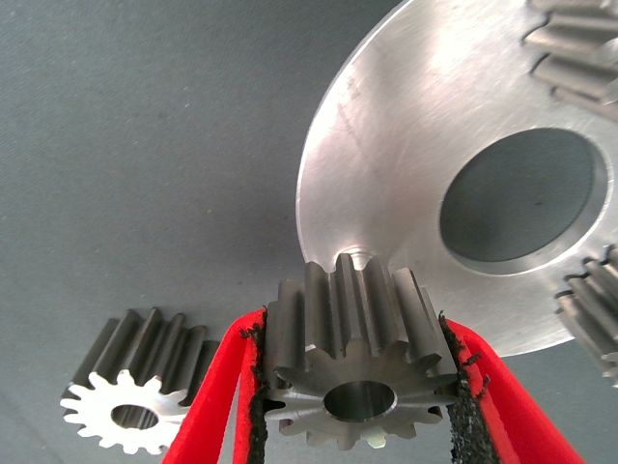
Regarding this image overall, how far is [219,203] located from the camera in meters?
0.121

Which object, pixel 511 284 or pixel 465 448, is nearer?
pixel 465 448

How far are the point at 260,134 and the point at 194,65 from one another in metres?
0.025

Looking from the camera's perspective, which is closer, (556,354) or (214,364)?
(214,364)

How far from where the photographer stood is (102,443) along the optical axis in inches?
5.67

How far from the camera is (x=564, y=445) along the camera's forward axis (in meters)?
0.060

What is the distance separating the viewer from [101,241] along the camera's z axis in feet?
0.422

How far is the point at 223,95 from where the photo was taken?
10.4 centimetres

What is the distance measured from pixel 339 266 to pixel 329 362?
25mm

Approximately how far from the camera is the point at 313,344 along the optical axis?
0.072m

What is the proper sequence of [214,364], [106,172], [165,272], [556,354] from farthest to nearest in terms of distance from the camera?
[556,354], [165,272], [106,172], [214,364]

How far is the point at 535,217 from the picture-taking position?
0.126 m

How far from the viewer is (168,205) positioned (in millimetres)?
122

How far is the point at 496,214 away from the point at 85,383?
149 mm

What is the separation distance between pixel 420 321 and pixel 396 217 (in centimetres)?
4.5

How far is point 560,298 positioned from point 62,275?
18.2 centimetres

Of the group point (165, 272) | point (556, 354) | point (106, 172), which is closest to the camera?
point (106, 172)

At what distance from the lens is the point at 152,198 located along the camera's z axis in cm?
12.0

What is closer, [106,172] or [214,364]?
[214,364]

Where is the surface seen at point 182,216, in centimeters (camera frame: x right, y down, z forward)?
(-4.3, -0.7, 12.4)

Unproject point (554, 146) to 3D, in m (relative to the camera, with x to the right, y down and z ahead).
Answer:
(0.072, -0.027, 0.112)

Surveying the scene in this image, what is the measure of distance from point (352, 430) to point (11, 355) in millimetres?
157

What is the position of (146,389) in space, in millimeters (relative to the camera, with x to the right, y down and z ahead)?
(-57, 51, 125)
